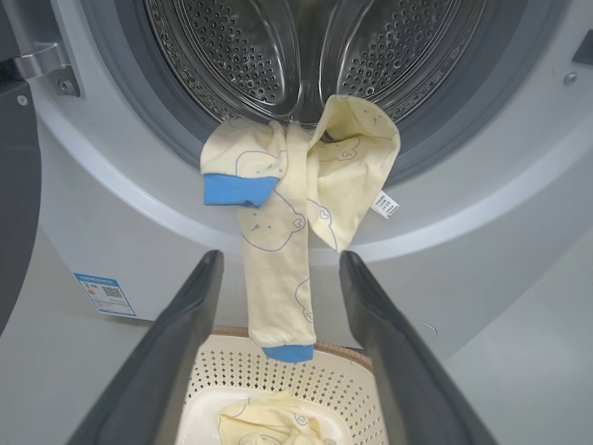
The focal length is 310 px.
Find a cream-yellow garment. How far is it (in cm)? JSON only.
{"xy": [264, 421], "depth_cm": 40.3}
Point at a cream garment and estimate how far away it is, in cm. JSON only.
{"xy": [324, 190], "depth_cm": 28.8}
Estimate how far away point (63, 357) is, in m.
0.464
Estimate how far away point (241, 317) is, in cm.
44.2
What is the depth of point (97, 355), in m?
0.471
